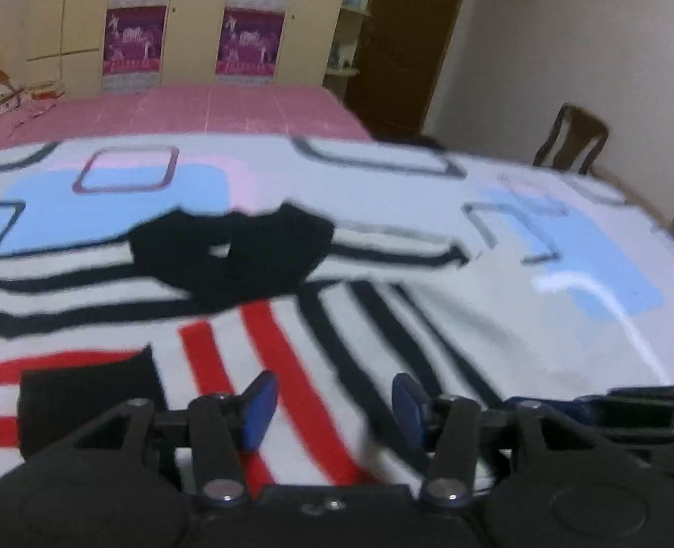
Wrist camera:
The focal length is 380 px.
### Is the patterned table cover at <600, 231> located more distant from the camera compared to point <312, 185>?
Yes.

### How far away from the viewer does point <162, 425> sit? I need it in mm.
87

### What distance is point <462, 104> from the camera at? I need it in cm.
304.9

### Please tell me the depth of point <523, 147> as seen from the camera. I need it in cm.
245.1

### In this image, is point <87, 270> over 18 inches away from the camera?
No.

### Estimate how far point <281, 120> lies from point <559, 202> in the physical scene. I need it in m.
1.081

